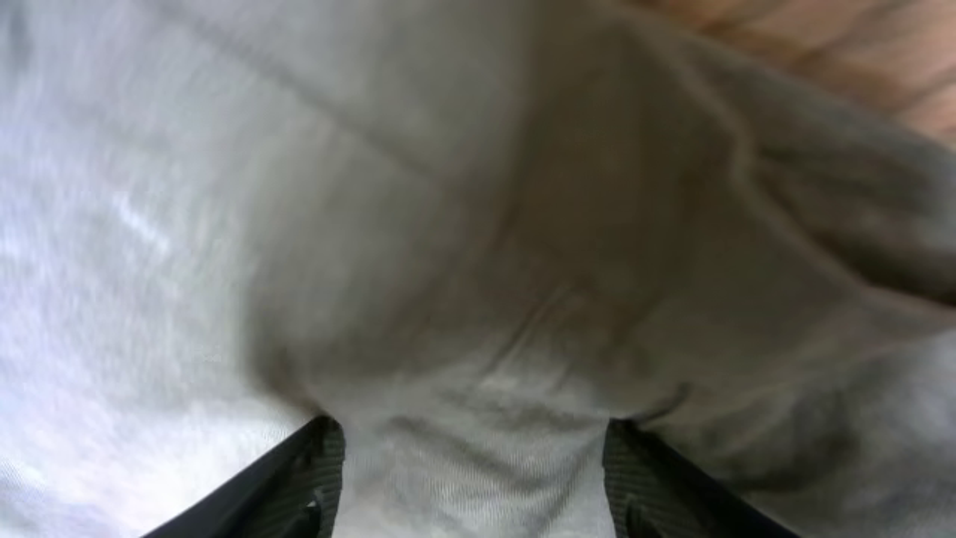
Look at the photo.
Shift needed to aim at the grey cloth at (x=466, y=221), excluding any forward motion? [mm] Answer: Roughly 1 mm left and 44 mm up.
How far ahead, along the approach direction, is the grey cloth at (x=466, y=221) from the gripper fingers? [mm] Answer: The grey cloth at (x=466, y=221) is 6 mm ahead.
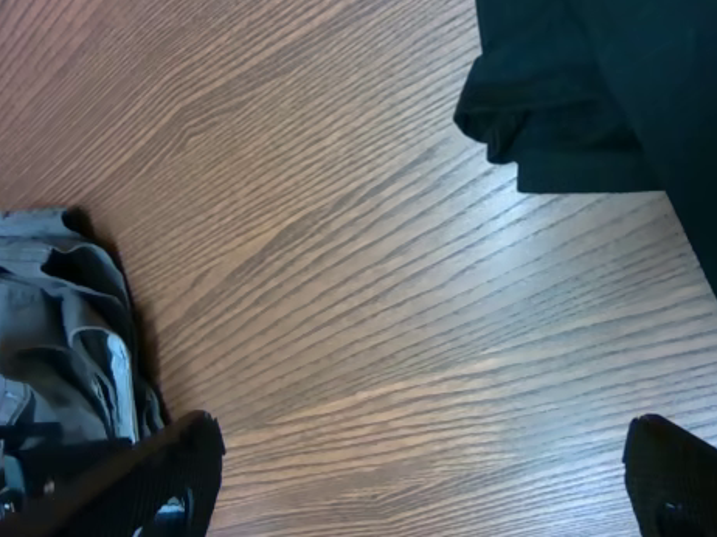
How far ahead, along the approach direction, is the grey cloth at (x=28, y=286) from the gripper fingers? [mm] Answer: The grey cloth is 259 mm ahead.
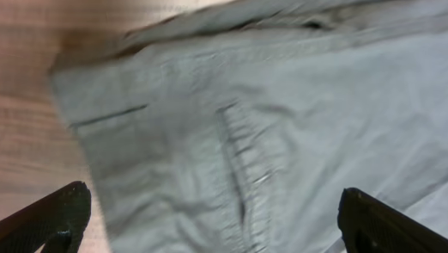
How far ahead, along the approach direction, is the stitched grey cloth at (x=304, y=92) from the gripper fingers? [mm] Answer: The stitched grey cloth is 157 mm ahead.
